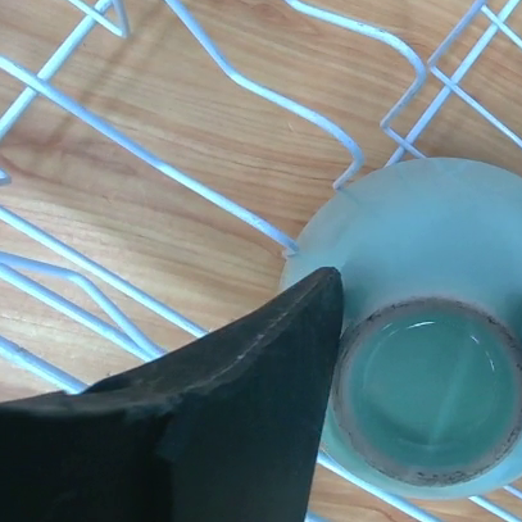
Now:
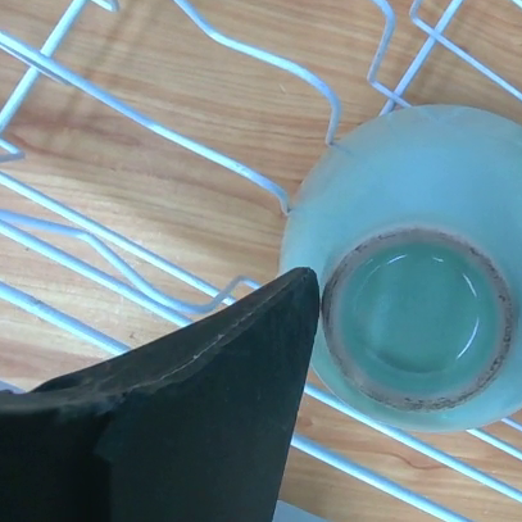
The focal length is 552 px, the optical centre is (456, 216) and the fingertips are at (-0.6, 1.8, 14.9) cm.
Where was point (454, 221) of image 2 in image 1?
[469, 287]
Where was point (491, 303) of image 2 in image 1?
[509, 373]
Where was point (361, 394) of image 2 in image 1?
[371, 469]
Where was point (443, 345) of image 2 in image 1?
[458, 419]
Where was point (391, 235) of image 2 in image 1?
[405, 304]
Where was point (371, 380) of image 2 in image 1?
[382, 455]
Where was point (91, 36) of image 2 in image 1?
[93, 59]
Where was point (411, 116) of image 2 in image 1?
[423, 168]
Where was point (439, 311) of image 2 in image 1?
[454, 384]
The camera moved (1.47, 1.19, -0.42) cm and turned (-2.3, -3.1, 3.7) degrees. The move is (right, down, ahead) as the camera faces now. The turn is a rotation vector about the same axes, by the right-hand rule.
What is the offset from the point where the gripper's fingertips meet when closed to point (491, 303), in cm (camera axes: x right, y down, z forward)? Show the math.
In image 1: (509, 373)
Lens distortion: small
Corrected for the turn = (509, 373) rotated by (2.3, 3.1, -3.7) degrees = (548, 346)
Shift in x = 548 − 491 = 57 px
Pixels from centre = 548 − 456 = 92 px
Depth = (focal length × move right − pixels from centre × move ahead) / shift = (552 × 1.47 − 92 × (-0.42)) / 57 = (811.44 − (-38.64)) / 57 = 850.08 / 57 = 14.9 cm
Right of the camera = (x − centre x) × depth / focal length = (491 − 456) × 14.9 / 552 = 0.9 cm
Down from the camera = (y − centre y) × depth / focal length = (303 − 216) × 14.9 / 552 = 2.3 cm
Offset = (right, down, depth) − fingertips = (0.9, 2.3, 14.9) − (-0.6, 1.8, 14.9) = (1.5, 0.5, 0.0) cm
Would closing now pinch that exact spot? yes
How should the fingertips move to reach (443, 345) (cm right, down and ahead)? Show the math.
In image 1: (458, 419)
Lens distortion: small
Corrected for the turn = (458, 419) rotated by (2.3, 3.1, -3.7) degrees = (500, 393)
Shift in x = 500 − 443 = 57 px
Pixels from centre = 500 − 456 = 44 px
Depth = (focal length × move right − pixels from centre × move ahead) / shift = (552 × 1.47 − 44 × (-0.42)) / 57 = (811.44 − (-18.48)) / 57 = 829.92 / 57 = 14.6 cm
Right of the camera = (x − centre x) × depth / focal length = (443 − 456) × 14.6 / 552 = -0.3 cm
Down from the camera = (y − centre y) × depth / focal length = (345 − 216) × 14.6 / 552 = 3.4 cm
Offset = (right, down, depth) − fingertips = (-0.3, 3.4, 14.6) − (-0.6, 1.8, 14.9) = (0.3, 1.6, -0.3) cm
Would closing now pinch that exact spot? yes
